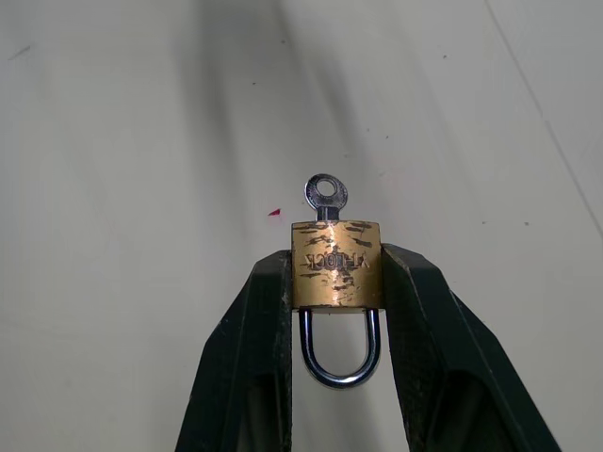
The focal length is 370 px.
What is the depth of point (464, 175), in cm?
23.9
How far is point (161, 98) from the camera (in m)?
0.20
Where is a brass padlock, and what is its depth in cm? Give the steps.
Location: (335, 253)
Endpoints: (337, 179), (337, 388)
Apparent size = 388 - 179 = 209 px
Real size ~ 5.7 cm
Depth = focal length * real size / apparent size = 370 * 5.7 / 209 = 10.1 cm
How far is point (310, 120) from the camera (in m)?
0.23
